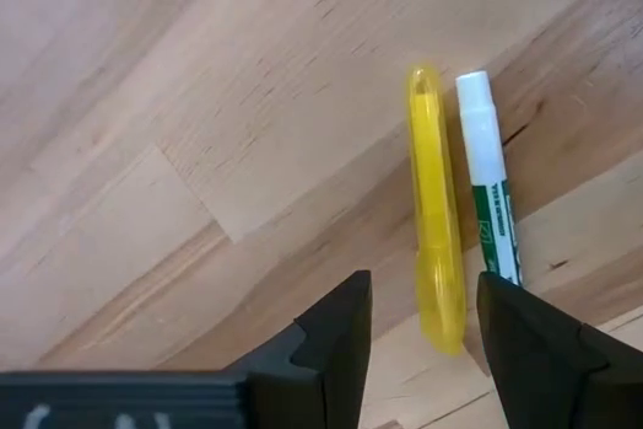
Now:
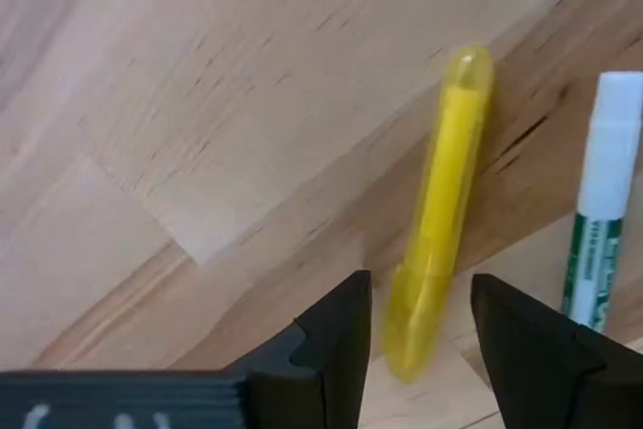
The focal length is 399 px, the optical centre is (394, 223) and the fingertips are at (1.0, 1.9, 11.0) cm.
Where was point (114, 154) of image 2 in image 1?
[178, 145]
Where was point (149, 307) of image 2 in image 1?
[183, 283]
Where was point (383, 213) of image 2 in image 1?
[394, 201]
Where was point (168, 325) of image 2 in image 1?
[199, 300]
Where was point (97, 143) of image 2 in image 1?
[165, 136]
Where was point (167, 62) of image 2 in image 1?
[233, 73]
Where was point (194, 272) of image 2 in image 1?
[229, 250]
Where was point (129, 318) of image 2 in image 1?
[164, 294]
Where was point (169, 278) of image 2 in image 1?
[207, 255]
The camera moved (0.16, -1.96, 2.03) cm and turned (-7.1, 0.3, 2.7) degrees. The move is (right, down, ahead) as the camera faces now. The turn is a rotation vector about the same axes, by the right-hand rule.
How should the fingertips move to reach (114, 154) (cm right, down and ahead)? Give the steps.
In image 1: (178, 145)
Lens distortion: small
With the camera's turn undone = (178, 145) rotated by (7.1, -0.3, -2.7) degrees = (164, 103)
Disparity in y = 103 - 154 = -51 px
Pixels from centre = 103 - 223 = -120 px
Depth = (focal length * move down - pixels from centre * move ahead) / disparity = (399 * (-1.96) - (-120) * 2.03) / (-51) = (-782.04 - (-243.6)) / (-51) = -538.44 / (-51) = 10.6 cm
Right of the camera = (x - centre x) * depth / focal length = (114 - 394) * 10.6 / 399 = -7.4 cm
Down from the camera = (y - centre y) * depth / focal length = (154 - 223) * 10.6 / 399 = -1.8 cm
Offset = (right, down, depth) - fingertips = (-7.4, -1.8, 10.6) - (1.0, 1.9, 11.0) = (-8.4, -3.7, -0.4) cm
If I closed now, would that point be between the fingertips? no
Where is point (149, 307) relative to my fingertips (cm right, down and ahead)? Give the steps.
In image 1: (183, 283)
Lens distortion: small
With the camera's turn undone = (183, 283) rotated by (7.1, -0.3, -2.7) degrees = (185, 243)
Disparity in y = 243 - 307 = -64 px
Pixels from centre = 243 - 223 = 20 px
Depth = (focal length * move down - pixels from centre * move ahead) / disparity = (399 * (-1.96) - 20 * 2.03) / (-64) = (-782.04 - 40.6) / (-64) = -822.64 / (-64) = 12.9 cm
Right of the camera = (x - centre x) * depth / focal length = (149 - 394) * 12.9 / 399 = -7.9 cm
Down from the camera = (y - centre y) * depth / focal length = (307 - 223) * 12.9 / 399 = 2.7 cm
Offset = (right, down, depth) - fingertips = (-7.9, 2.7, 12.9) - (1.0, 1.9, 11.0) = (-8.9, 0.8, 1.9) cm
If I closed now, would that point be between the fingertips? no
